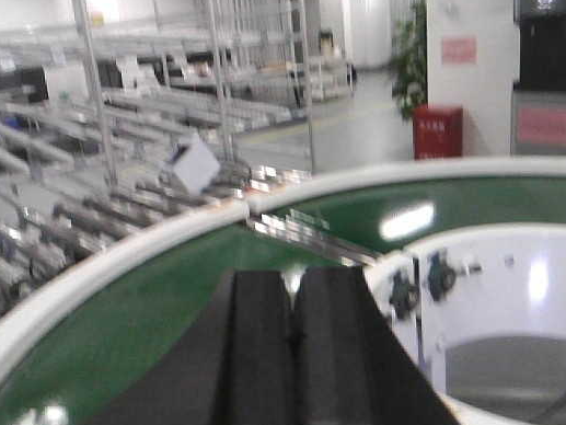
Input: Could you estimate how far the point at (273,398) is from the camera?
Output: 84 mm
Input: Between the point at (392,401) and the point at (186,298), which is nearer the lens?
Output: The point at (392,401)
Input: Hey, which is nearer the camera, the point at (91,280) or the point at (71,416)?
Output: The point at (71,416)
